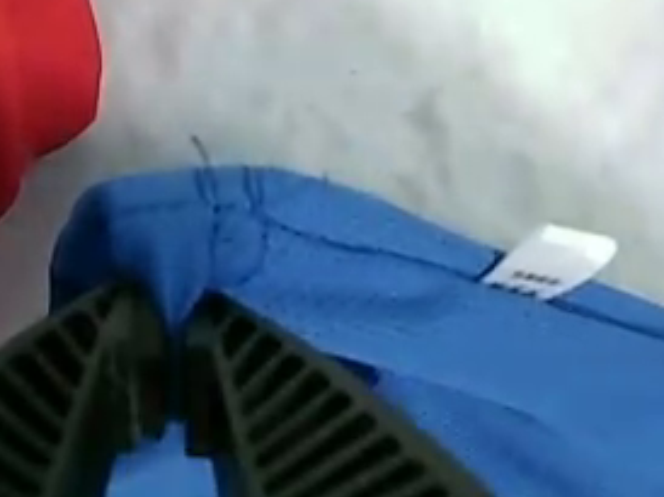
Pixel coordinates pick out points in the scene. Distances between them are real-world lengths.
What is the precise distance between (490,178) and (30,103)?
0.289 ft

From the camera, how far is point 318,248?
18.7 cm

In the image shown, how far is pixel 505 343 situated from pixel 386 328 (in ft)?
0.077

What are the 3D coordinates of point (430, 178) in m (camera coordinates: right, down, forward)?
(0.018, -0.013, 0.209)

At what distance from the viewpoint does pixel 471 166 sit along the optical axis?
208 millimetres

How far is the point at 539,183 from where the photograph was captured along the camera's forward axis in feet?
0.694

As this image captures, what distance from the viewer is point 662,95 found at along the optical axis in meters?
0.204

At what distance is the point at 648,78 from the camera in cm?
20.2

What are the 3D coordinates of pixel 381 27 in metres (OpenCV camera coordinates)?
(0.009, -0.039, 0.192)

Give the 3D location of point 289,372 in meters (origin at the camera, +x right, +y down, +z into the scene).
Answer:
(-0.005, 0.013, 0.117)

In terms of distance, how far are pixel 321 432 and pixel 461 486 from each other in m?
0.015

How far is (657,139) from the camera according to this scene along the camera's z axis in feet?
0.686

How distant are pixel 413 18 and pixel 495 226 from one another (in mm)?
47

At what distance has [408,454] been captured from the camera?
10.1 cm

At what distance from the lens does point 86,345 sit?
12.8 cm

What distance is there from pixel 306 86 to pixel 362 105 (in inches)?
0.43

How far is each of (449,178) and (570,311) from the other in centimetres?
3.3

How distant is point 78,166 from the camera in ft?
0.657
